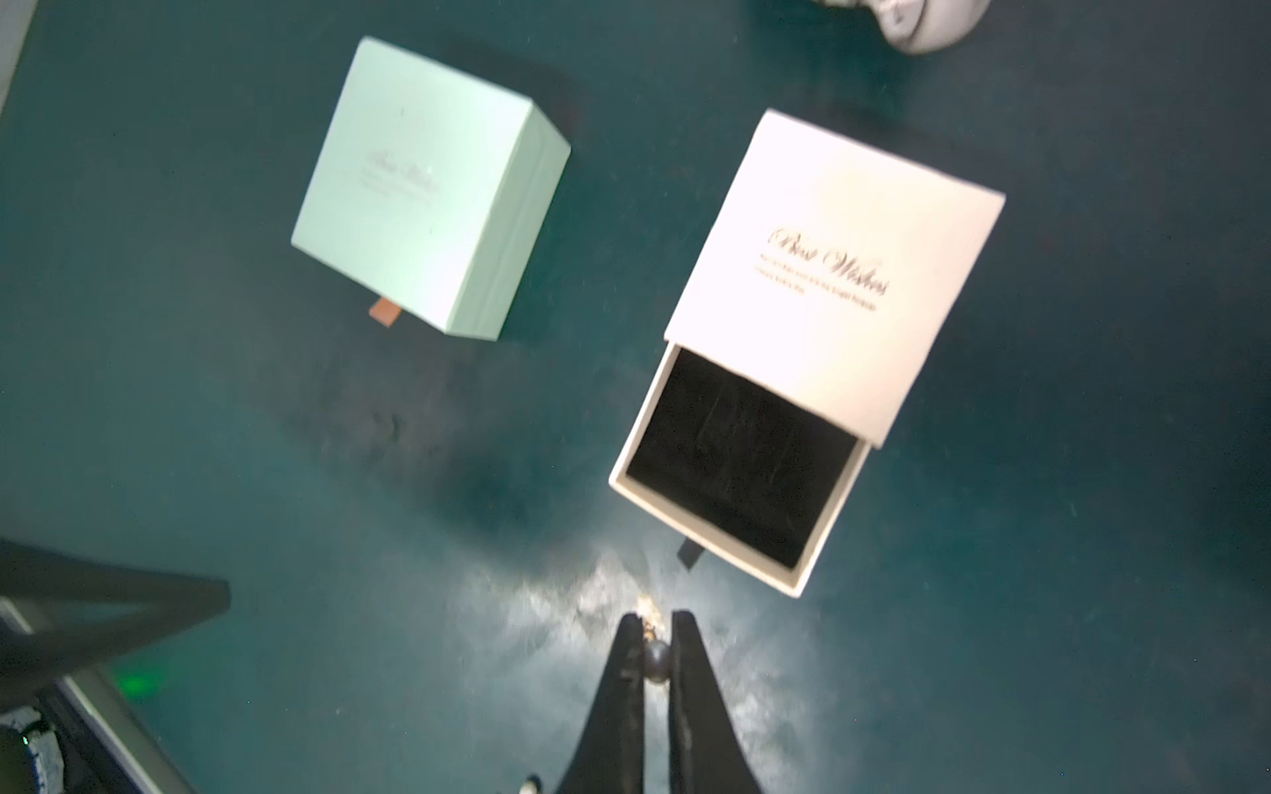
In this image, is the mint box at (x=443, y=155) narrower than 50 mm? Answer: no
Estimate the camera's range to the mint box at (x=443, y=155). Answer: around 187 mm
